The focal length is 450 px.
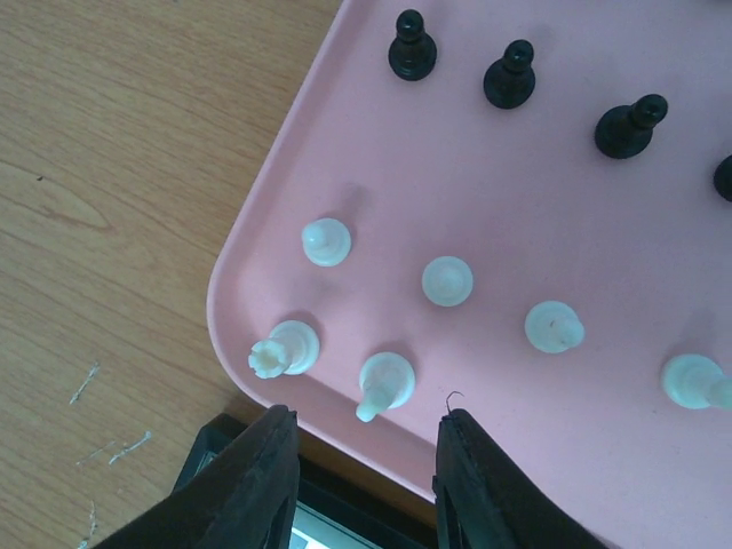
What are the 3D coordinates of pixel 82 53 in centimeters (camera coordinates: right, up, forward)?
(-10.9, 8.5, 17.1)

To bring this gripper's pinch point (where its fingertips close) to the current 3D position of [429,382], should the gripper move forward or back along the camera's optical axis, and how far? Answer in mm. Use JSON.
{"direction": "forward", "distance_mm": 49}

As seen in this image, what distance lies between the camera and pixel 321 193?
15.2cm

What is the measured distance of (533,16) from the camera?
143 mm

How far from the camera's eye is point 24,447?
0.17 metres

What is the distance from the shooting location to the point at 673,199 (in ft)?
0.44

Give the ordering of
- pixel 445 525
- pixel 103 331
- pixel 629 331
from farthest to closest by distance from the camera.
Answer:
pixel 103 331
pixel 629 331
pixel 445 525

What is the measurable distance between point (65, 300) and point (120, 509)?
8.0cm

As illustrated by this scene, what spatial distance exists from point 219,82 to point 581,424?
169 millimetres

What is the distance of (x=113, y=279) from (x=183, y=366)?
0.04 m

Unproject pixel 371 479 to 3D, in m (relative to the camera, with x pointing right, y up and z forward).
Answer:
(0.001, -0.068, 0.148)

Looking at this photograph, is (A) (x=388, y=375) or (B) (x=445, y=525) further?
(A) (x=388, y=375)

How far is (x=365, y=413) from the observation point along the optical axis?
12.4 cm

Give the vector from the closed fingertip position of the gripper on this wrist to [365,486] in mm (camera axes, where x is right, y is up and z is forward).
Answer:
(-1, -37, 53)

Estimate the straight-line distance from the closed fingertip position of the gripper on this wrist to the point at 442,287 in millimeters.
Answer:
58

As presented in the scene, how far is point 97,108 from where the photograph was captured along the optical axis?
0.17m

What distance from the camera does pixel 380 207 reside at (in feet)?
0.49

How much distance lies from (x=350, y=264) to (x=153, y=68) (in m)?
0.11

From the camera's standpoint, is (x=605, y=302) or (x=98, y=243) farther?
(x=98, y=243)

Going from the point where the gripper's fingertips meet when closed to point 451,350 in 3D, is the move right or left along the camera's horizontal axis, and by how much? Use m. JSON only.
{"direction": "right", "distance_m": 0.026}

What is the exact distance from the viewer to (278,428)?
7.8 cm

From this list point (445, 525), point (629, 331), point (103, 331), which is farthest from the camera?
point (103, 331)

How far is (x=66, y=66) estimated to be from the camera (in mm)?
171

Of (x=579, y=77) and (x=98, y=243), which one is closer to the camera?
(x=579, y=77)

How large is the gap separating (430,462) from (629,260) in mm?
88

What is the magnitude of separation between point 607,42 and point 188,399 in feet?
0.60

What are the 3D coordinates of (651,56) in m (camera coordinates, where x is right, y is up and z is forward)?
(0.088, 0.067, 0.137)
